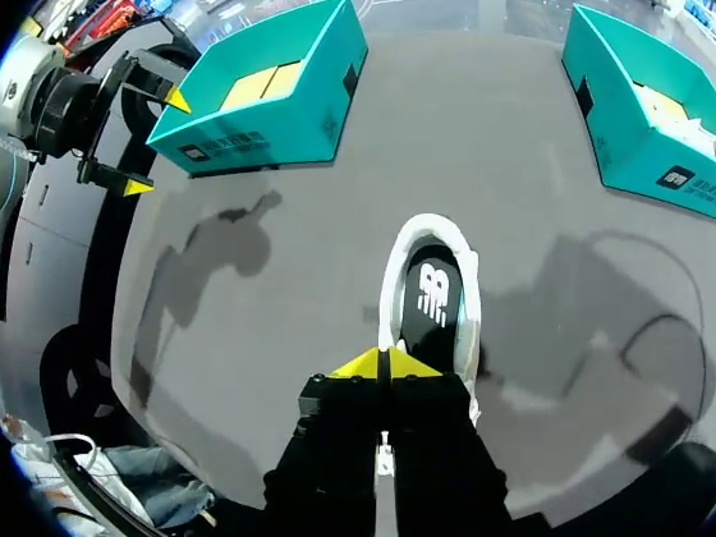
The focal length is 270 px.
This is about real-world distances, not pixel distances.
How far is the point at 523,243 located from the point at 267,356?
1.181 ft

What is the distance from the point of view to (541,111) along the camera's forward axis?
0.291 meters

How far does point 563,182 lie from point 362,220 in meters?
0.277

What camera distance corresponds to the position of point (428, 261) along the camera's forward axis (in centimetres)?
25.4

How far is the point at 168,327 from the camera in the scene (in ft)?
1.414

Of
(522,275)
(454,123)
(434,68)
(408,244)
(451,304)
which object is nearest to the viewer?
(408,244)

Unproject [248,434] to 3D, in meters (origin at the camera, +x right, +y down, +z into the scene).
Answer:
(-0.172, 0.253, 0.335)

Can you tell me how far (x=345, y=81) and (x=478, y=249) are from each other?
328 mm

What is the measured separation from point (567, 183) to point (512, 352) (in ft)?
0.756

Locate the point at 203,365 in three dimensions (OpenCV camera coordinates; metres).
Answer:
(-0.261, 0.164, 0.384)

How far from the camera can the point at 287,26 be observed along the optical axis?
0.366 metres

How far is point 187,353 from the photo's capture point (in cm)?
40.2

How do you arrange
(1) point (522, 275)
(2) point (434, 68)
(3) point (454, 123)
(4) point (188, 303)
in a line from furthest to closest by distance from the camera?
(4) point (188, 303), (2) point (434, 68), (3) point (454, 123), (1) point (522, 275)

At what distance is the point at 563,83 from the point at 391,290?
1.519 feet

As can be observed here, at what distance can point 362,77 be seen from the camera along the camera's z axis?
0.404 m

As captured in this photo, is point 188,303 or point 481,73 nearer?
point 481,73

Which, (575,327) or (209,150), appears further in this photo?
(209,150)

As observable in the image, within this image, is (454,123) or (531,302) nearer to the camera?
(531,302)

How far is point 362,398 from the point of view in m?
0.077

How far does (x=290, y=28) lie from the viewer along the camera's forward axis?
0.372m

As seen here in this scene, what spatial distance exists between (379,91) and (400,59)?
0.098m

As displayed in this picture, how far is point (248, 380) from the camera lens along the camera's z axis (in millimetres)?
351

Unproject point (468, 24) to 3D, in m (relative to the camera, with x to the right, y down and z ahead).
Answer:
(0.220, -0.515, 0.364)
